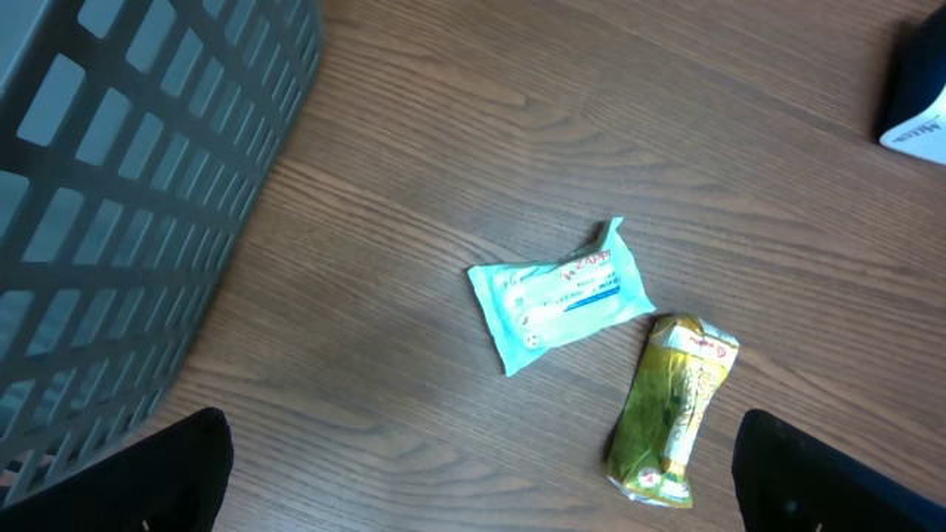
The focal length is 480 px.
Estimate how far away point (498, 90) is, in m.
0.39
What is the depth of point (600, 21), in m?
0.40
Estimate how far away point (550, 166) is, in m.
0.39
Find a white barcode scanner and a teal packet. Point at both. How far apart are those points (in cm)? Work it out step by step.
White barcode scanner: at (914, 123), depth ≈ 37.9 cm
Teal packet: at (550, 302), depth ≈ 35.0 cm
Difference across the image ≈ 32.7 cm
Depth difference = 37.9 - 35.0 = 2.9 cm
Total distance = sqrt(difference across the image^2 + depth difference^2) = sqrt(32.7^2 + 2.9^2) = 32.8 cm
